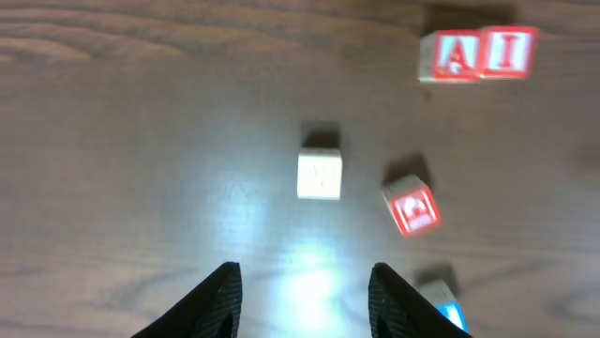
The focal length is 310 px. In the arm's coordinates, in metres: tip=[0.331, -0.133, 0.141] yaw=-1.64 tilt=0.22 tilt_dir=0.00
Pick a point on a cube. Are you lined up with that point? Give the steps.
Cube: pixel (509, 42)
Spot straight below the gripper: (303, 175)
Gap right in the image ≈ 0.127 m
Gap up in the image ≈ 0.089 m
Image right, in the arm's axes = (cos(yaw), sin(yaw)) = (cos(-1.64), sin(-1.64)) = (-0.069, -0.998)
Image up, in the arm's axes = (-sin(yaw), cos(yaw)) = (0.998, -0.069)
Move = gap right * image right + gap up * image up = 0.127 * (-0.069, -0.998) + 0.089 * (0.998, -0.069) = (0.080, -0.133) m
New position = tip + move = (0.331, -0.133) + (0.080, -0.133) = (0.411, -0.266) m
Length of the move = sqrt(0.080^2 + (-0.133)^2) = 0.155 m
Lined up (within 0.02 m)? 0.155 >= 0.02, so no
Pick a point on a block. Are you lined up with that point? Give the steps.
Block: pixel (320, 161)
Spot straight below the gripper: (303, 175)
Gap right in the image ≈ 0.011 m
Gap up in the image ≈ 0.011 m
Image right, in the arm's axes = (cos(yaw), sin(yaw)) = (cos(-1.64), sin(-1.64)) = (-0.069, -0.998)
Image up, in the arm's axes = (-sin(yaw), cos(yaw)) = (0.998, -0.069)
Move = gap right * image right + gap up * image up = 0.011 * (-0.069, -0.998) + 0.011 * (0.998, -0.069) = (0.010, -0.012) m
New position = tip + move = (0.331, -0.133) + (0.010, -0.012) = (0.341, -0.145) m
Length of the move = sqrt(0.010^2 + (-0.012)^2) = 0.016 m
Lined up (within 0.02 m)? 0.016 < 0.02, so yes
